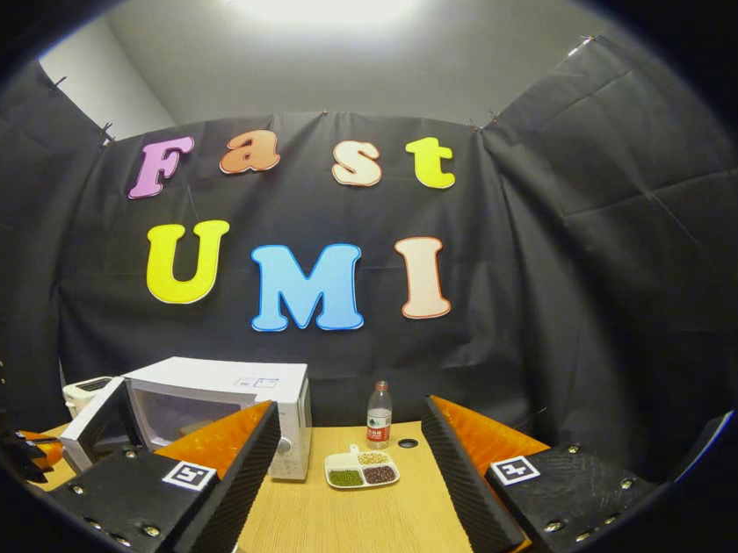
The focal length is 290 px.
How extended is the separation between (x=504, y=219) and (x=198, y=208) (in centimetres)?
110.7

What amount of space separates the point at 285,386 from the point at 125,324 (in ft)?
2.324

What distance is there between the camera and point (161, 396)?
17.10 inches

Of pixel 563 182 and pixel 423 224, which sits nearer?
pixel 563 182

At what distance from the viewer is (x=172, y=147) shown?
33.71 inches

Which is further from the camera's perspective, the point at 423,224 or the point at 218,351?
the point at 423,224

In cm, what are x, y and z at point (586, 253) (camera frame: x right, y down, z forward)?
(61.1, -7.9, 61.9)

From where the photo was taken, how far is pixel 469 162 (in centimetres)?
104.7

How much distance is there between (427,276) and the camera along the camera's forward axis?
0.930 m

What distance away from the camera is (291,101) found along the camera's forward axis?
6.459 ft

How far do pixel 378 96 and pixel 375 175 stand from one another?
166.1 centimetres

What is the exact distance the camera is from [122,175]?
78.3cm

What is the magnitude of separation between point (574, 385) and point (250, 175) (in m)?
1.316

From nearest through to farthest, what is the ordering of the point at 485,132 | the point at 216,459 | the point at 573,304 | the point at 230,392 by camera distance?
1. the point at 216,459
2. the point at 230,392
3. the point at 573,304
4. the point at 485,132

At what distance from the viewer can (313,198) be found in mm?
920

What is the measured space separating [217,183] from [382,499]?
3.797 ft

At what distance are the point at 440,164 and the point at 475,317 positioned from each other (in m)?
0.676

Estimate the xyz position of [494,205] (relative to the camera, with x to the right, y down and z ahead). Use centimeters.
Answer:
(47.6, -30.4, 96.7)

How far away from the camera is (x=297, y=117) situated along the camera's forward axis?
0.980 metres

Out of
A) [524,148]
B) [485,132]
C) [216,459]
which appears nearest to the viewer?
[216,459]

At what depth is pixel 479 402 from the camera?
2.752 feet

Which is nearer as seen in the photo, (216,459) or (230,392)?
(216,459)

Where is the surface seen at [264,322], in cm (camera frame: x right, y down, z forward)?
(-32.5, 16.2, 82.3)
